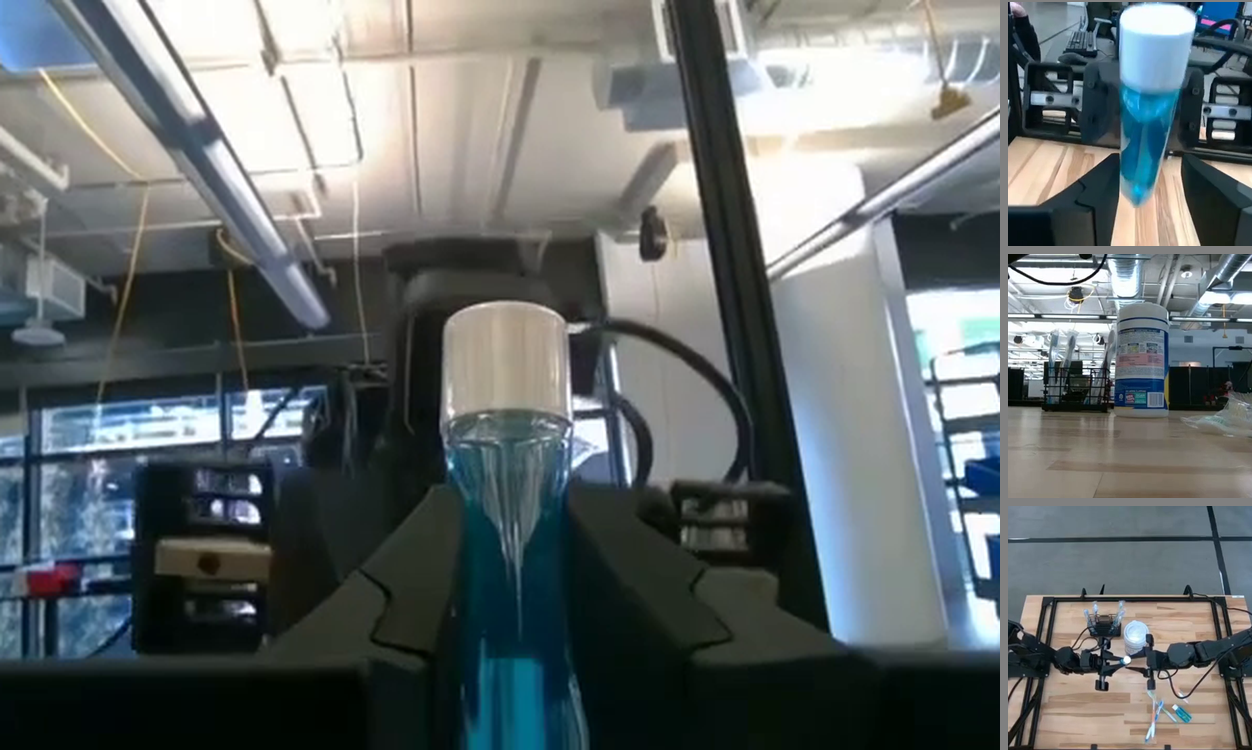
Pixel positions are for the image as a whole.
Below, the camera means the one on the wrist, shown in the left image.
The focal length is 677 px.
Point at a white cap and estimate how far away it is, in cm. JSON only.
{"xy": [507, 386], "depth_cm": 9.8}
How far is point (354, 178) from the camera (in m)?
3.706
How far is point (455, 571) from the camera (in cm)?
7.4
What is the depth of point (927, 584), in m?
3.528
